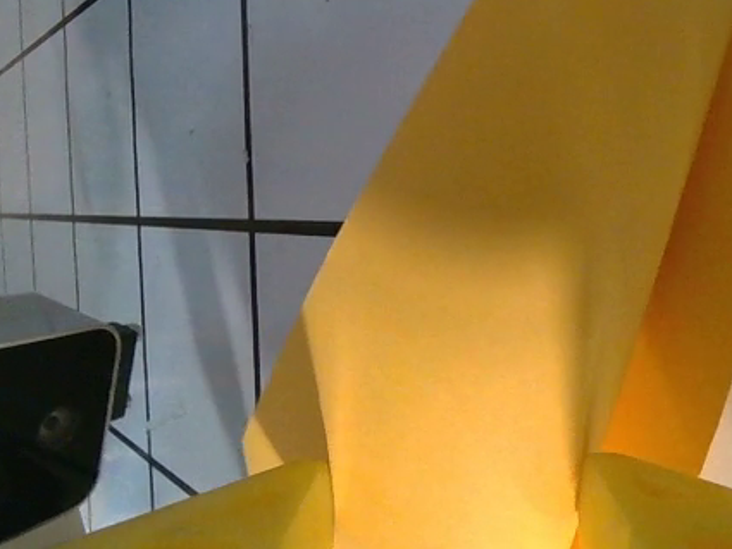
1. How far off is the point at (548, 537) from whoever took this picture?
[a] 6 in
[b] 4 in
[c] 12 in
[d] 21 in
b
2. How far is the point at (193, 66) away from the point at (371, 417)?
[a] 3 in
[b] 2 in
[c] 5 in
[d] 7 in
d
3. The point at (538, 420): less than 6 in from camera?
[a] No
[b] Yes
b
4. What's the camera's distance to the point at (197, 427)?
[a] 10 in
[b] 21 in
a
